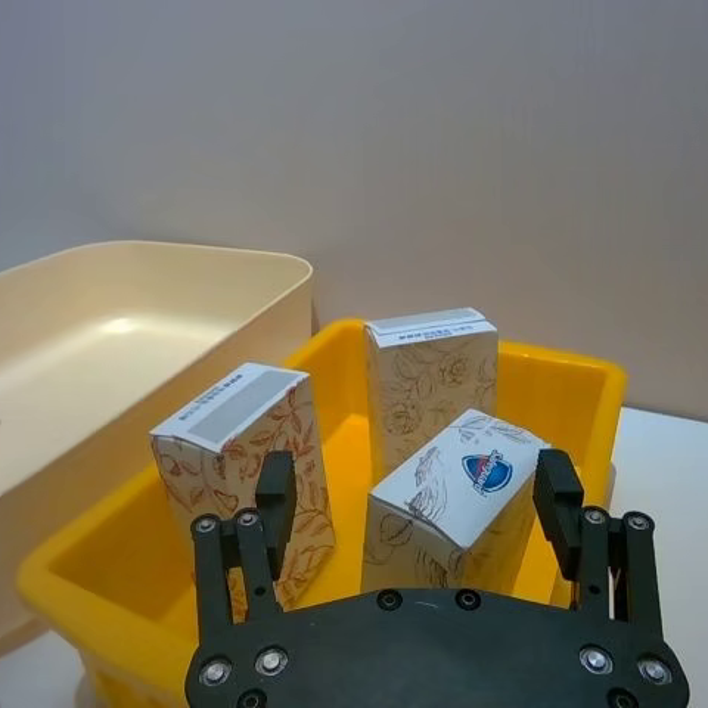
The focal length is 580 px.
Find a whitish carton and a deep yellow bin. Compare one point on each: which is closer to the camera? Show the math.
Whitish carton: at (429, 362), depth ≈ 27.8 cm
Deep yellow bin: at (108, 581), depth ≈ 22.2 cm
Comparison: 22.2 < 27.8
Answer: deep yellow bin
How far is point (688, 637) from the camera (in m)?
0.249
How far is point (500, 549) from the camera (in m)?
0.186
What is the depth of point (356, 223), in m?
0.441
